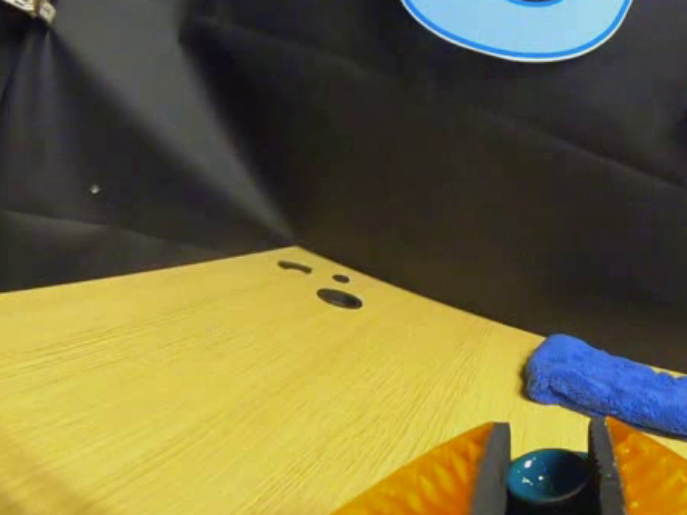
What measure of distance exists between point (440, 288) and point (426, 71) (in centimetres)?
31.1

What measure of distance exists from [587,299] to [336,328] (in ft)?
1.015

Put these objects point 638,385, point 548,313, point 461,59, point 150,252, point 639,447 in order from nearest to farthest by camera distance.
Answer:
point 639,447 < point 638,385 < point 461,59 < point 548,313 < point 150,252

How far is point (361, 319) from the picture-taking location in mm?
538

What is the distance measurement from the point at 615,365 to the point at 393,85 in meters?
0.447

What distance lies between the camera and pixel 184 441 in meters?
0.251

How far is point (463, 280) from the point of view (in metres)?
0.619

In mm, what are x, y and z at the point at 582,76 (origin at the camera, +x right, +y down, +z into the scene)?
(253, -231, 466)

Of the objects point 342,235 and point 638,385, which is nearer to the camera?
point 638,385

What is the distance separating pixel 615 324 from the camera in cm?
54.4

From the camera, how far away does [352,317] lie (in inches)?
20.92

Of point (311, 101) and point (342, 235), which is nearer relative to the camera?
point (311, 101)

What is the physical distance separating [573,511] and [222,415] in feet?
0.753

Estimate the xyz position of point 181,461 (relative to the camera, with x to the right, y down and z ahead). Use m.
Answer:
(-0.096, 0.118, 0.232)

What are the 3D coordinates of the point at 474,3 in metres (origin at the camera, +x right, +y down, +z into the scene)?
(0.126, -0.327, 0.482)

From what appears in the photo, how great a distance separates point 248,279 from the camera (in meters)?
0.562

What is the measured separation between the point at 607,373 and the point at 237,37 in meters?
0.636

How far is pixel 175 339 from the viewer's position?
14.34 inches

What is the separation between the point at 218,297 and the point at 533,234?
14.36 inches

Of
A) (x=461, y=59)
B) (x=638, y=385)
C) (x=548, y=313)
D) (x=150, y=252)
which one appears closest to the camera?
(x=638, y=385)

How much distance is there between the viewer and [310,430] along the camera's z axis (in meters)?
0.299

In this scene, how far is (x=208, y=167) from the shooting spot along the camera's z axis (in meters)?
0.641
